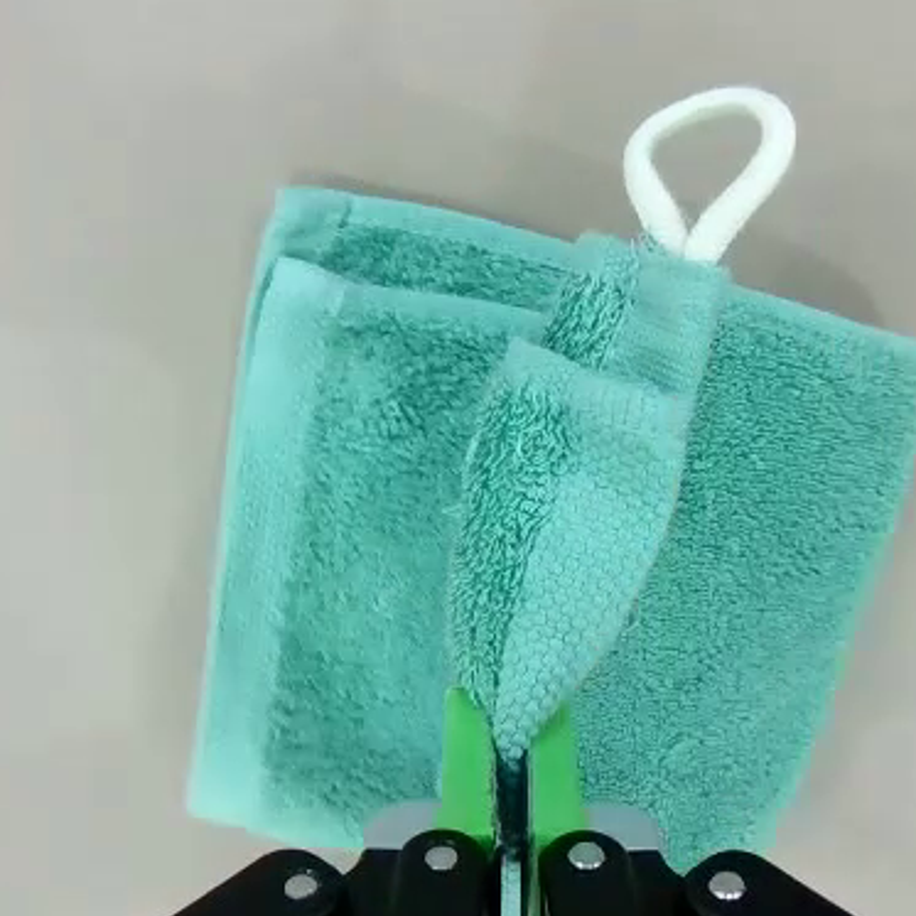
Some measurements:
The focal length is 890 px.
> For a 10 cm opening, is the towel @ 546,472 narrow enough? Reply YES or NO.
YES
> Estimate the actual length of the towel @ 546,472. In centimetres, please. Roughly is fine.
A ruler laid along the towel @ 546,472 would read about 17 cm.
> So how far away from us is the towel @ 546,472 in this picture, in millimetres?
The towel @ 546,472 sits 124 mm from the camera.
